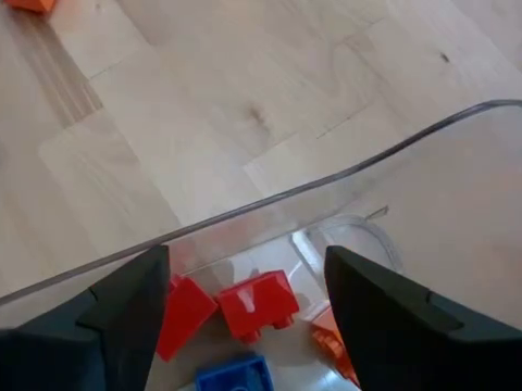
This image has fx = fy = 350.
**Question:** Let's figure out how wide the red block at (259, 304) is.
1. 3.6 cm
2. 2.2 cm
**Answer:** 2.

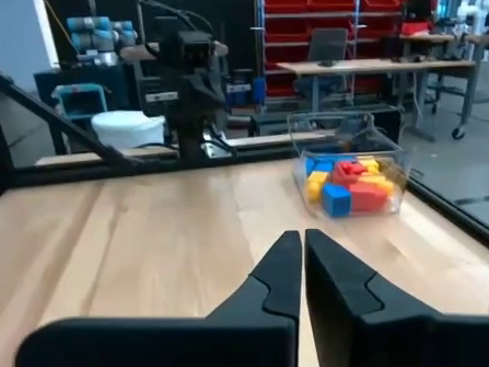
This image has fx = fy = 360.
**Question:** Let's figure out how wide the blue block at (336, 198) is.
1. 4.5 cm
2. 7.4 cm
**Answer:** 1.

